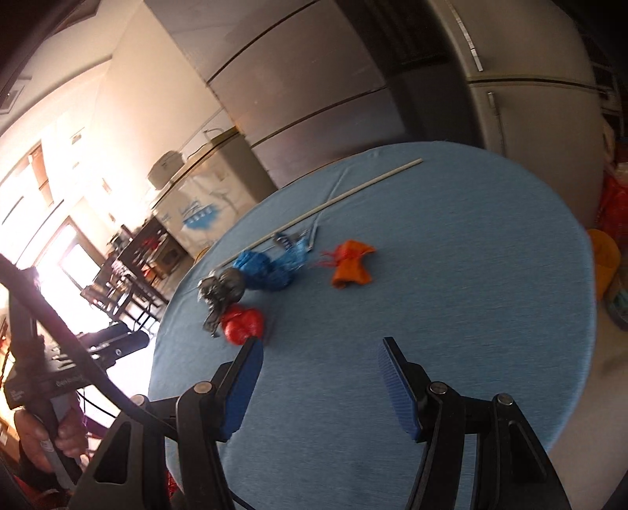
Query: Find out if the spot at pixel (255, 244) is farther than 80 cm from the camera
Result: nope
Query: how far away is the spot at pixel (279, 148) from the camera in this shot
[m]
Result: 0.789 m from the camera.
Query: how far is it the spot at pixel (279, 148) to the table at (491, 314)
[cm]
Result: It's about 84.5 cm.
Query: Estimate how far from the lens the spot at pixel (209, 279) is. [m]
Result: About 0.339 m from the camera.
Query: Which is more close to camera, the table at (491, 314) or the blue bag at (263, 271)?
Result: Closer: the table
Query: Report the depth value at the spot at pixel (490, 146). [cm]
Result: Maybe 51.0 cm.
